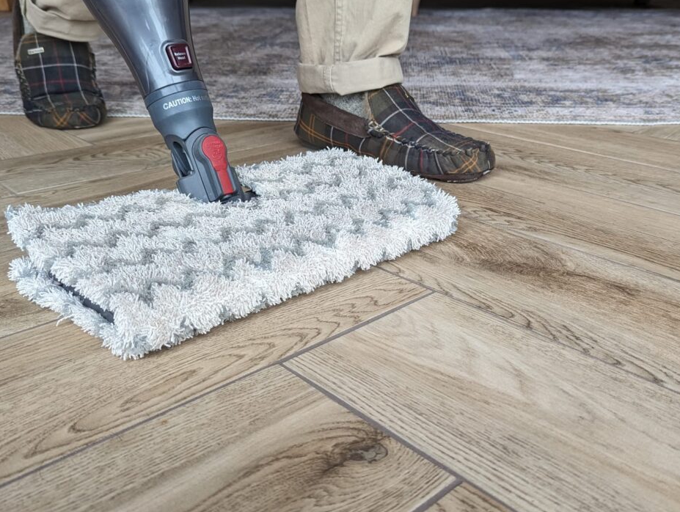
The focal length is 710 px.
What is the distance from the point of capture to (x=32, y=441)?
38 cm

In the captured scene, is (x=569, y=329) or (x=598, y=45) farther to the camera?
(x=598, y=45)

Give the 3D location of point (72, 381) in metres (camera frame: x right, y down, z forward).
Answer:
(-0.16, 0.08, 0.43)

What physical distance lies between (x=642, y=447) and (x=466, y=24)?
6.25ft

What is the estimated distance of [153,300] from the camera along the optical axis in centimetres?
48

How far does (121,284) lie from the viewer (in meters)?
0.50

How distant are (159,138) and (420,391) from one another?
672mm

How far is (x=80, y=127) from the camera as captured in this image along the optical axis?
3.37 feet

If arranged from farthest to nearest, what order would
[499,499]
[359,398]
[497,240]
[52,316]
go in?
[497,240] > [52,316] > [359,398] > [499,499]

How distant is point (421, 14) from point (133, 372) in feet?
7.04

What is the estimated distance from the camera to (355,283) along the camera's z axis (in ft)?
1.84

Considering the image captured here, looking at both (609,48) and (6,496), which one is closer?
(6,496)

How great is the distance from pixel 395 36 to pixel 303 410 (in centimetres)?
57

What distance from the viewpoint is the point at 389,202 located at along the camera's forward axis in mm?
654

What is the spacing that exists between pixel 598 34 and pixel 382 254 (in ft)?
5.22

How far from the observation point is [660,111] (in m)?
1.08

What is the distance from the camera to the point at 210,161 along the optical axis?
664mm

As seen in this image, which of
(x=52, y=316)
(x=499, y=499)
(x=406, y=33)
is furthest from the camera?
(x=406, y=33)

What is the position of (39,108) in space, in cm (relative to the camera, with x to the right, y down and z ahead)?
(-42, -21, 103)

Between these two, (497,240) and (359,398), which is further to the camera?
(497,240)

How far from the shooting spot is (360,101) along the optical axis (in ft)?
2.79

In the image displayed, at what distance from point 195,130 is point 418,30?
1.44 metres

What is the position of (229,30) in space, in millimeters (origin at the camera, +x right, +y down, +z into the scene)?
(-299, -612, 1971)
